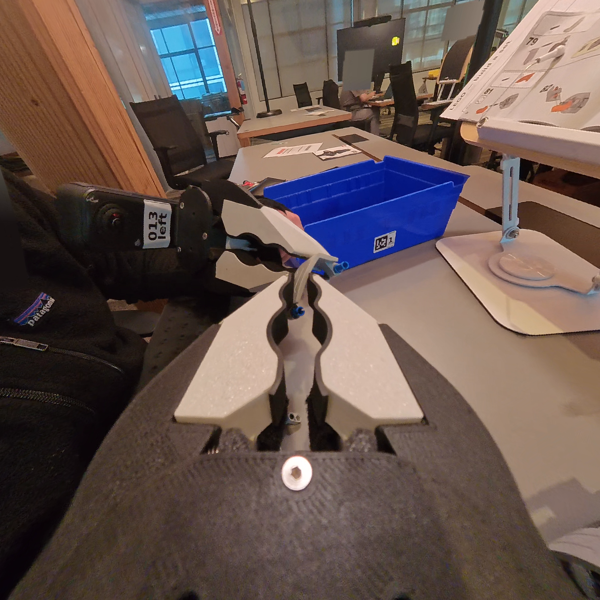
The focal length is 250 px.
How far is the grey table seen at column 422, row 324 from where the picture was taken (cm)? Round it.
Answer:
About 31 centimeters.
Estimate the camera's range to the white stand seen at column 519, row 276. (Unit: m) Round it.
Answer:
About 0.34 meters.
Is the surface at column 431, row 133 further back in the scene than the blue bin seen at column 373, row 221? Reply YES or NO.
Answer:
YES.
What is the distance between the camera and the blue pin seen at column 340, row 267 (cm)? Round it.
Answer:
About 16 centimeters.
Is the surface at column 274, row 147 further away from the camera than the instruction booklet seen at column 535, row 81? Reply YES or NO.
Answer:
YES.
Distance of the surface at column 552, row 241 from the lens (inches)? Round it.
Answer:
About 15 inches.
